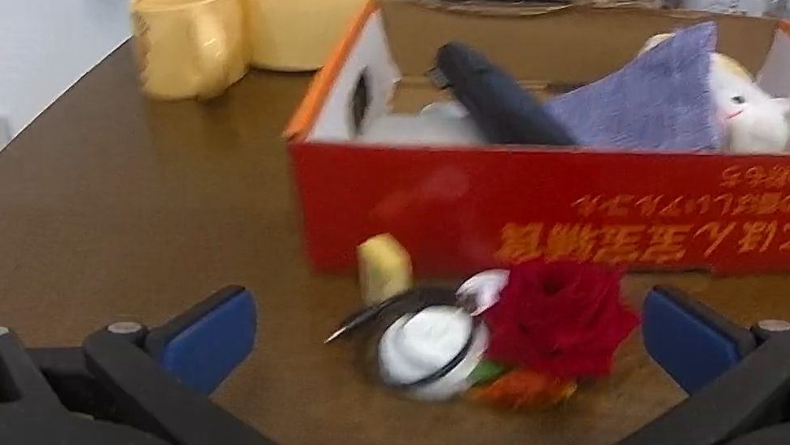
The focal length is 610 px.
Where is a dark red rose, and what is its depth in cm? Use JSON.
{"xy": [560, 318], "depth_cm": 21.4}
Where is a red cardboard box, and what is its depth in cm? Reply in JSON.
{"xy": [461, 208], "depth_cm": 25.1}
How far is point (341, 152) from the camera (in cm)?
24.0
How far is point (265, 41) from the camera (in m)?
0.490
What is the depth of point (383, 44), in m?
0.441
